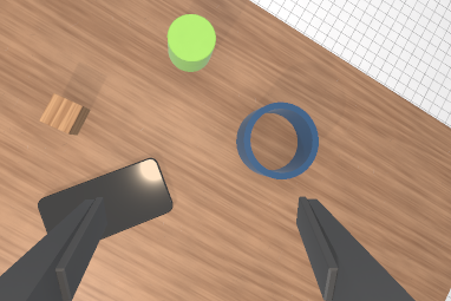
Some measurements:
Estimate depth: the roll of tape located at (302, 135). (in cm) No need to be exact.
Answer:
42 cm
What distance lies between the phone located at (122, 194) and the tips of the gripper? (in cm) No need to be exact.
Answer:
31 cm
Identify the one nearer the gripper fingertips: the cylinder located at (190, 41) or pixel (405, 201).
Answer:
The cylinder located at (190, 41)
